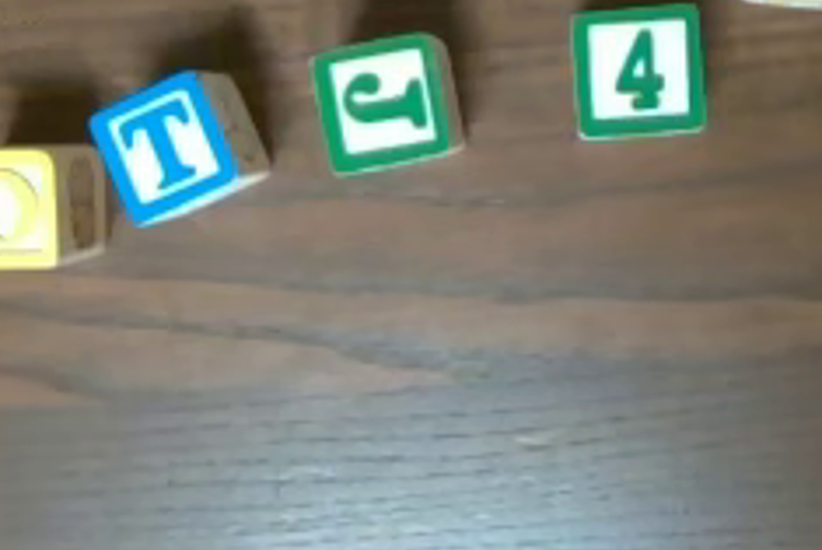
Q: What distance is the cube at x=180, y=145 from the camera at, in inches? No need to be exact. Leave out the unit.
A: 11
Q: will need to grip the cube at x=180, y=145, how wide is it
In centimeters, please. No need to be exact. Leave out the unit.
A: 4
